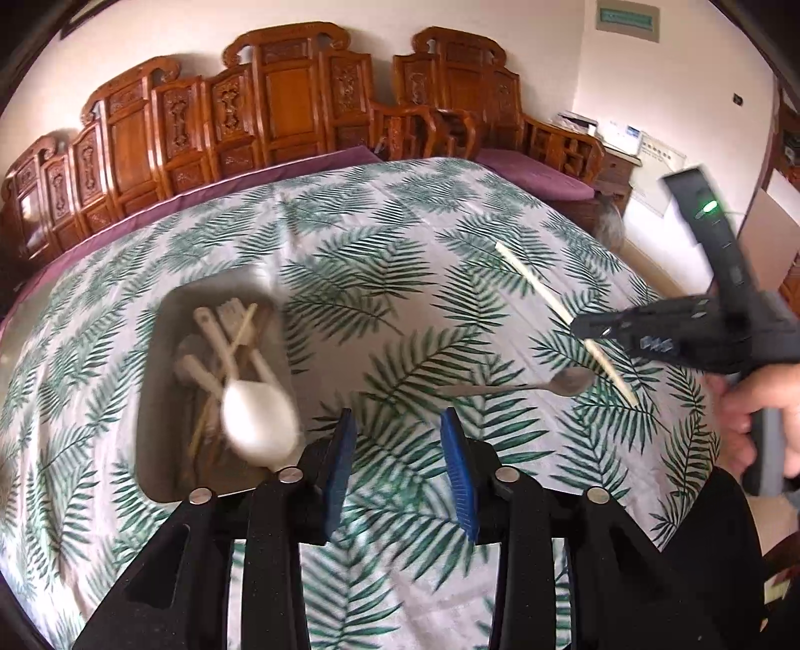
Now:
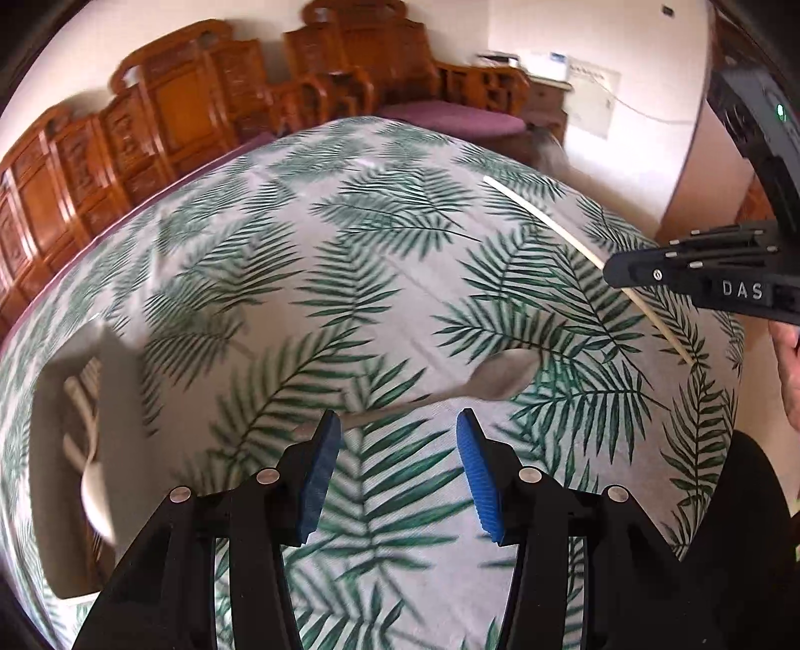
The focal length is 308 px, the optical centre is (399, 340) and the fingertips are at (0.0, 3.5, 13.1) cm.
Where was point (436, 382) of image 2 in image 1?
[530, 378]
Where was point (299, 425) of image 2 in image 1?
[440, 387]
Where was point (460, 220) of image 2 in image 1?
[548, 275]
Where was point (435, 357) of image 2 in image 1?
[530, 363]
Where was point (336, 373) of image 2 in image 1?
[467, 358]
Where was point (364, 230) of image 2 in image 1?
[481, 265]
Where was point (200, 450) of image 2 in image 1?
[353, 391]
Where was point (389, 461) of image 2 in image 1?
[500, 419]
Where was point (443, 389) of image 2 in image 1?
[534, 383]
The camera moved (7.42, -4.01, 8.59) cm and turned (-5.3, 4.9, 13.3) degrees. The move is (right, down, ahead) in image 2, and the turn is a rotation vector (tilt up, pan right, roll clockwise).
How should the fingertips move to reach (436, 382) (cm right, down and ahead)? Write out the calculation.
Match in image 1: (530, 378)
Lens distortion: too large to triangulate
Estimated depth ≈ 17.7 cm
Right of the camera = (x − centre x) × depth ÷ focal length = (436 − 399) × 17.7 ÷ 308 = 2.1 cm
Down from the camera = (y − centre y) × depth ÷ focal length = (382 − 340) × 17.7 ÷ 308 = 2.4 cm
Offset = (right, down, depth) − fingertips = (2.1, 2.4, 17.7) − (0.0, 3.5, 13.1) = (2.1, -1.1, 4.6) cm
Is that point where the fingertips would close? no
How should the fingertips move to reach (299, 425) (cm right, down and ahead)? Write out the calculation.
Match in image 1: (440, 387)
Lens distortion: too large to triangulate
Estimated depth ≈ 16.3 cm
Right of the camera ≈ -5.7 cm
Down from the camera ≈ 4.8 cm
Offset = (right, down, depth) − fingertips = (-5.7, 4.8, 16.3) − (0.0, 3.5, 13.1) = (-5.7, 1.3, 3.2) cm
Is that point where the fingertips would close? no
